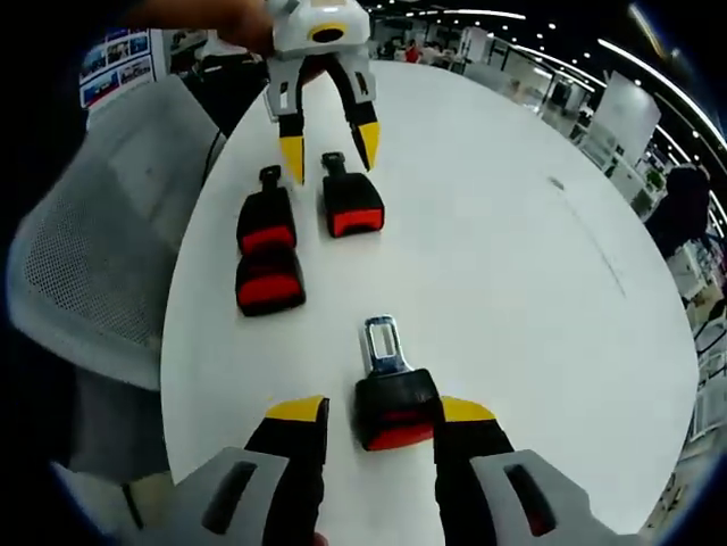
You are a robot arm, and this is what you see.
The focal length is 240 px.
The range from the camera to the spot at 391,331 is 0.17 metres.
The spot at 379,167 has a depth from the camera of 0.29 metres.
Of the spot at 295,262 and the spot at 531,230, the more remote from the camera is the spot at 531,230.
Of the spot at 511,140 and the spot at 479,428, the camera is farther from the spot at 511,140.
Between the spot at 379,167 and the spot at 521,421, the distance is 0.32 metres.
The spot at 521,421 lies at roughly 0.14 metres from the camera.
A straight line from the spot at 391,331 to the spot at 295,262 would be 0.09 metres long.
